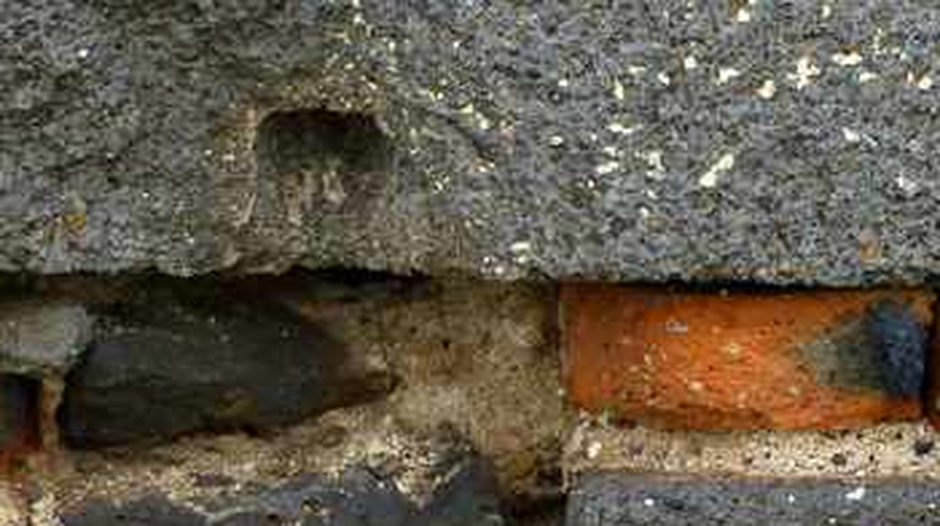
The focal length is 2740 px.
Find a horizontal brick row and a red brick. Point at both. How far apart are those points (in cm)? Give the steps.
Horizontal brick row: at (927, 371), depth ≈ 84.9 cm
Red brick: at (742, 358), depth ≈ 84.9 cm
Gap across the image ≈ 5.7 cm
Depth gap = 84.9 - 84.9 = 0.0 cm
Total distance = √(gap across the image² + depth gap²) = √(5.7² + 0.0²) = 5.7 cm
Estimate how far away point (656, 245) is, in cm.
80.5
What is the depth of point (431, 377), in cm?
92.0
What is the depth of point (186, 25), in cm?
80.5
